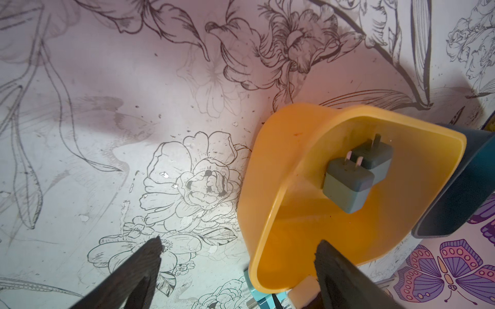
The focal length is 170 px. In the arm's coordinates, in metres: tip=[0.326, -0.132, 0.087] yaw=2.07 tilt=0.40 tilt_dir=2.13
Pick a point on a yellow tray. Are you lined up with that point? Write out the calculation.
Yellow tray: at (287, 216)
Spot straight below the gripper: (207, 175)
Offset right in the picture ≈ 0.098 m
Offset up in the picture ≈ -0.082 m
Picture right, in the arm's axes = (cos(yaw), sin(yaw)) = (cos(2.07), sin(2.07)) = (-0.479, 0.878)
Picture up, in the arm's axes = (-sin(yaw), cos(yaw)) = (-0.878, -0.479)
Move = offset right × picture right + offset up × picture up = 0.098 × (-0.479, 0.878) + (-0.082) × (-0.878, -0.479) = (0.025, 0.125) m
New position = tip + move = (0.326, -0.132) + (0.025, 0.125) = (0.351, -0.007) m
Distance to move = √(0.025² + 0.125²) = 0.127 m
Lined up (within 0.02 m)? 0.127 ≥ 0.02, so no
